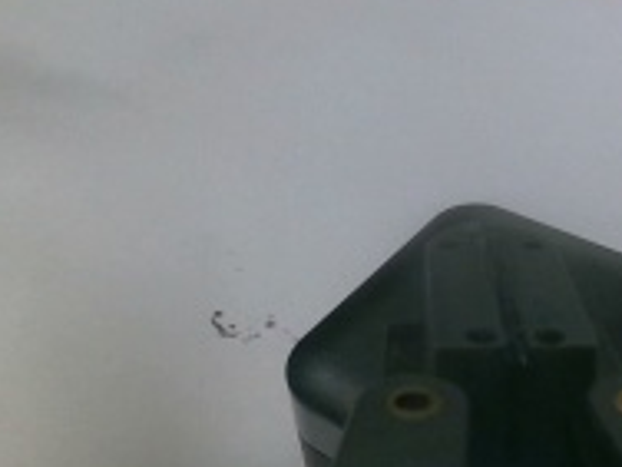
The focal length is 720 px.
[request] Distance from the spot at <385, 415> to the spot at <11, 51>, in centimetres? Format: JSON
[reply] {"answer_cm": 36.3}
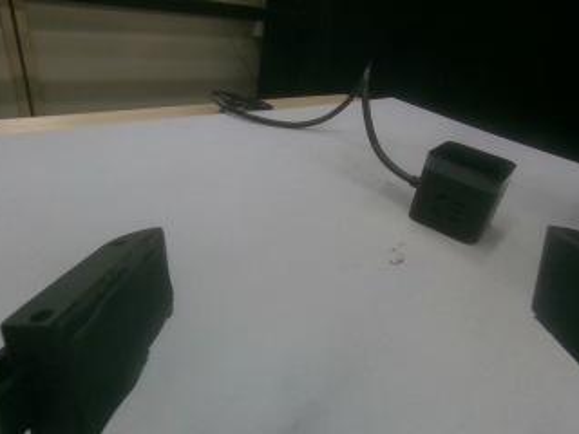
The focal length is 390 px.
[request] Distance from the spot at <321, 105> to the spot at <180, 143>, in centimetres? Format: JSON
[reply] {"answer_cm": 28.1}
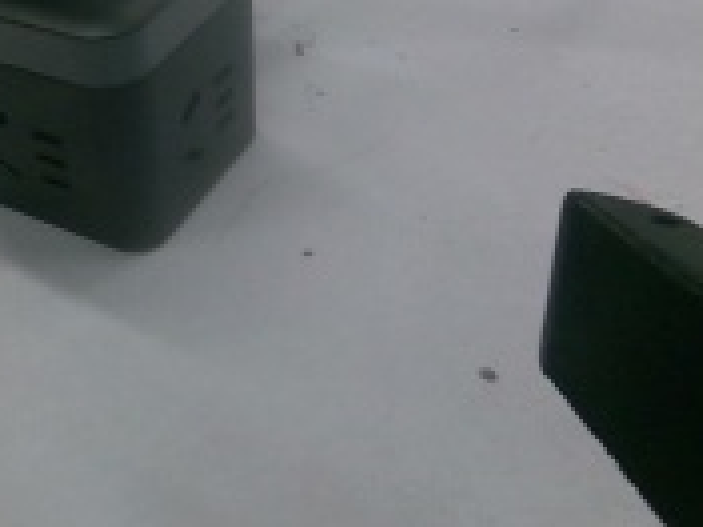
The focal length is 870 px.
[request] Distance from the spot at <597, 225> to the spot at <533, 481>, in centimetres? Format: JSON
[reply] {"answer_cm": 7.7}
